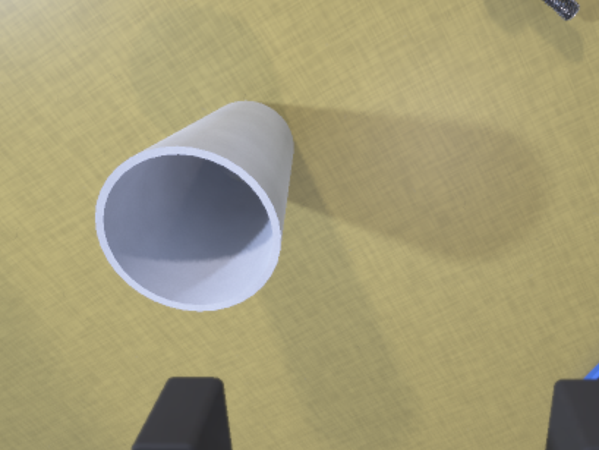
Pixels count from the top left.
Must the jaws be moved left so they line up with the cup? True or false?
Answer:
True.
Please estimate how far the cup lies ahead of the gripper tips along its pointing axis. Measure in mm.
Answer:
172
Lateral offset direction of the surface at (35, 370) relative to the TCP: left or right?
Answer:
left
how much do we shift the wrist sideways to center the fingers on the surface at (208, 222)
Measure in mm.
Answer:
left by 88
